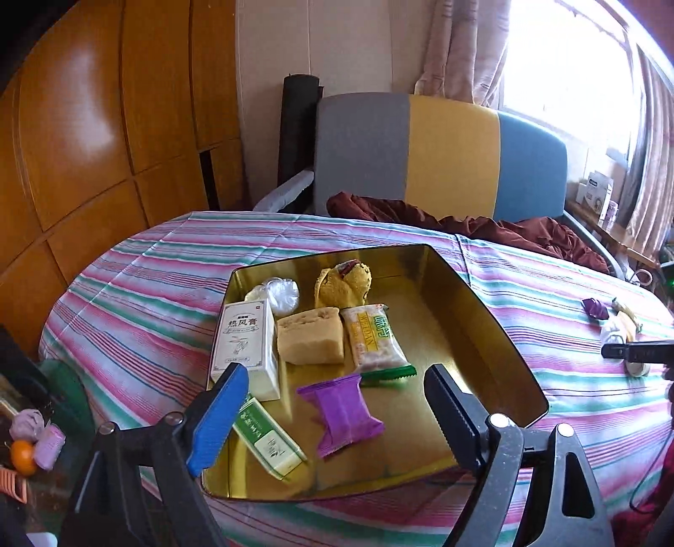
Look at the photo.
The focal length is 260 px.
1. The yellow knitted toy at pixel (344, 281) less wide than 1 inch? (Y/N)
N
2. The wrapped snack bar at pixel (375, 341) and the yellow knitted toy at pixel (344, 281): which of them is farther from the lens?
the yellow knitted toy
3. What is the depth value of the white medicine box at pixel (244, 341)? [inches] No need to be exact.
approximately 9 inches
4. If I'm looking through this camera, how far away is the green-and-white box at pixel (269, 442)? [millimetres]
approximately 168 millimetres
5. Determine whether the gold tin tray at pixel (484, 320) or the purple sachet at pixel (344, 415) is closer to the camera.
the purple sachet
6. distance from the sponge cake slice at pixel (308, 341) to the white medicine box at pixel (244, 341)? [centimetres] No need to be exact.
approximately 6 centimetres
